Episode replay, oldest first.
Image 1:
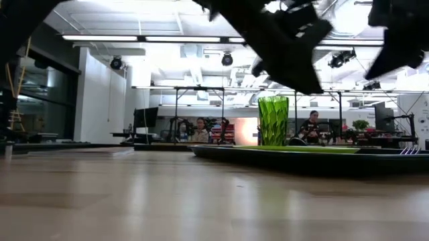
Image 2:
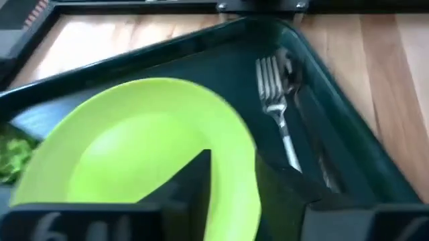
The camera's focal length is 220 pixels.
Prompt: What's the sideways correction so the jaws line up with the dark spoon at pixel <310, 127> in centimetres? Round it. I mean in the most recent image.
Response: 9 cm to the right.

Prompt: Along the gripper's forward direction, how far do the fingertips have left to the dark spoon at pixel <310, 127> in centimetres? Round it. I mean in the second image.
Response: Roughly 11 cm.

